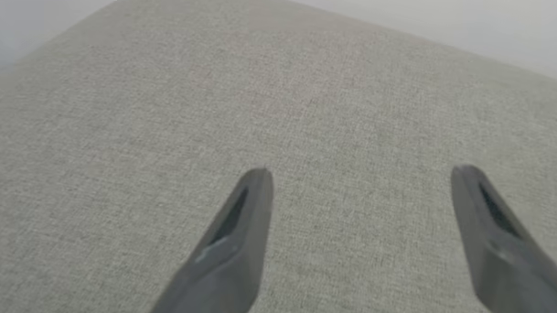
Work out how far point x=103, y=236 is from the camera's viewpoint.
about 22.1 cm

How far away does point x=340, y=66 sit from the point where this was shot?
about 33.4 cm

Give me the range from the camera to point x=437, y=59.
about 35.1 cm

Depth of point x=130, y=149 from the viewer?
about 25.9 cm

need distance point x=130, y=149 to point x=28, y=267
about 7.4 cm

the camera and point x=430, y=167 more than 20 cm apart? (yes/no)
yes

